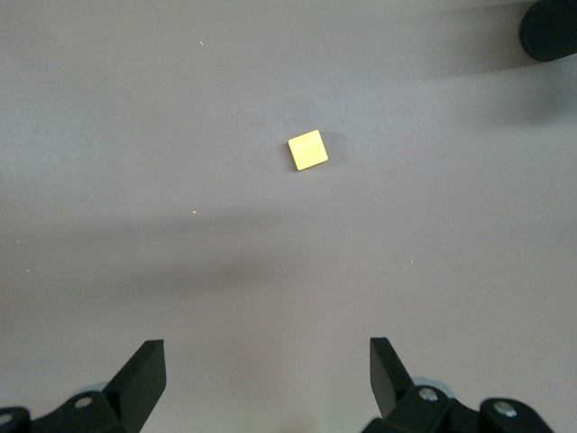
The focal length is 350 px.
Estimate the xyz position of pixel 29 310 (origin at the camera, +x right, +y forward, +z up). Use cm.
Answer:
(-47.6, 62.8, -16.9)

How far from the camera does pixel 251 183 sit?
0.596 m

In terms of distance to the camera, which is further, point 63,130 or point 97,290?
point 97,290

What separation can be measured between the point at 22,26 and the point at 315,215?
0.555 m

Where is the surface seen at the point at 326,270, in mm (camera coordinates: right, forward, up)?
(64, 625, -93)

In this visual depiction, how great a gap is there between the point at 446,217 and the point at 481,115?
0.182m

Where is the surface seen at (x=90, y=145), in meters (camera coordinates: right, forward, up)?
(-0.335, 0.580, 0.121)

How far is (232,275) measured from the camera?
624 millimetres

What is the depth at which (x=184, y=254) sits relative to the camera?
0.616 metres

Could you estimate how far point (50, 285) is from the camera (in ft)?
2.038

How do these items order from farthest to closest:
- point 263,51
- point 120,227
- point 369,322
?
point 369,322 > point 120,227 > point 263,51

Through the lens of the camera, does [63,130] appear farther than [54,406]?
No

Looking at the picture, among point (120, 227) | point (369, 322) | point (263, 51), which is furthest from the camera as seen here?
point (369, 322)

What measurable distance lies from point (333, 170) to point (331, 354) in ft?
1.124

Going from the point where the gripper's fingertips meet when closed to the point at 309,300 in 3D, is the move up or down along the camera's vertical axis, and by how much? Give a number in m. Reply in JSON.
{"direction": "down", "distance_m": 0.091}

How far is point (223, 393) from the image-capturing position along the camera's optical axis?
0.666 metres

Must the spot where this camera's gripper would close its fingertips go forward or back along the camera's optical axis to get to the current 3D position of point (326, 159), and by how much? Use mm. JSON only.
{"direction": "forward", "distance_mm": 399}

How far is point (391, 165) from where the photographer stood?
595 mm

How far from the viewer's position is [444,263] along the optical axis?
627mm

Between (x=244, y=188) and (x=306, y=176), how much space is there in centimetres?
10.8

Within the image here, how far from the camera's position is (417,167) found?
59.6cm

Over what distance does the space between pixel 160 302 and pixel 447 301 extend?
0.525m

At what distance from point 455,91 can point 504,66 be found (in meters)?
0.088

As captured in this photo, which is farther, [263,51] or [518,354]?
[518,354]

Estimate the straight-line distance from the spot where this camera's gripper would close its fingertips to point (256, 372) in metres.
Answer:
0.549

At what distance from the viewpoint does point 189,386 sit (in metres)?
0.662

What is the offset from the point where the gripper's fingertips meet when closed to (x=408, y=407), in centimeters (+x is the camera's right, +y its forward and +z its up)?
(4.5, -6.4, 0.5)
